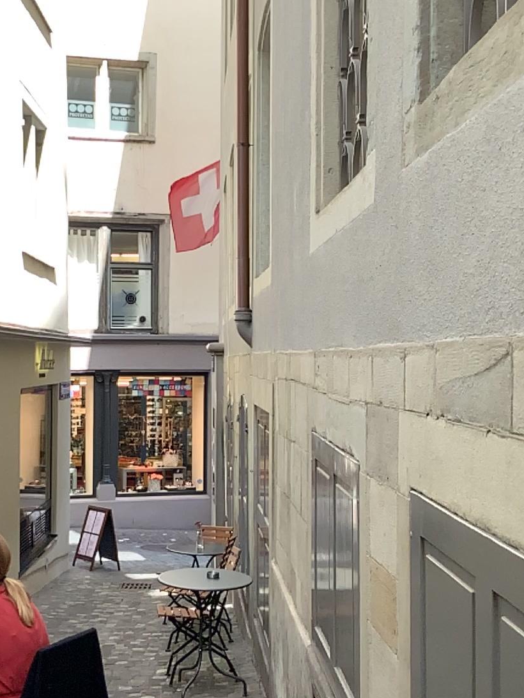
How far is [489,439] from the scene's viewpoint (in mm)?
1811

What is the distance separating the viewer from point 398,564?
2530 millimetres

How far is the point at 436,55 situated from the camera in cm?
242

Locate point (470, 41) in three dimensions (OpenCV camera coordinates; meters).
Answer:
(0.46, -0.68, 2.32)

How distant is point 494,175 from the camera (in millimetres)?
1822

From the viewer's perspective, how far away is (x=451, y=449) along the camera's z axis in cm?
207

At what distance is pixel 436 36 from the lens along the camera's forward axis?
2434 millimetres

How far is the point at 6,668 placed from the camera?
355 cm

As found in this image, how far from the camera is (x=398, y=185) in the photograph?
8.53 feet

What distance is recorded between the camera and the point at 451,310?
2109 mm
